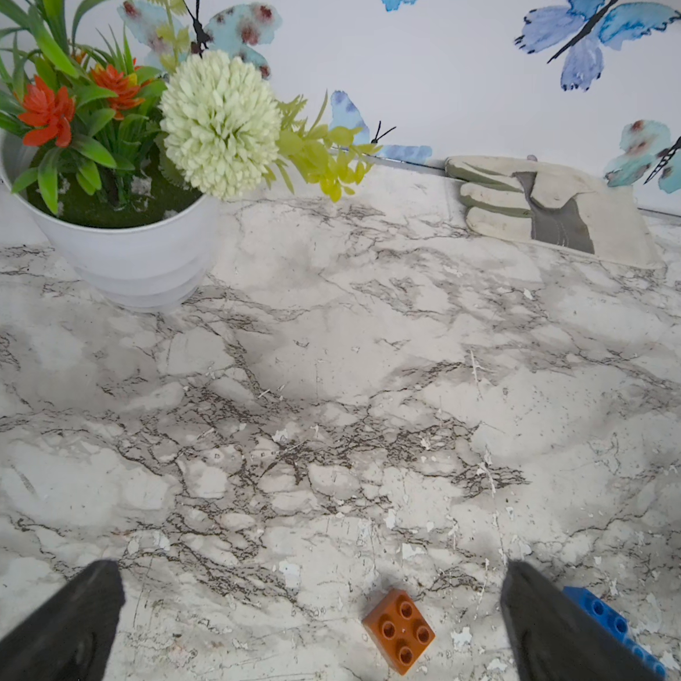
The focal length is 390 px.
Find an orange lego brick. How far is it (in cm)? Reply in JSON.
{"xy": [398, 628], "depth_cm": 24.6}
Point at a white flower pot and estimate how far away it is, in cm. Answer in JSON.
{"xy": [146, 265], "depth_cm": 24.9}
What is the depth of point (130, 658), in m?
0.234
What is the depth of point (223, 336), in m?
0.327
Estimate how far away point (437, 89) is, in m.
0.414
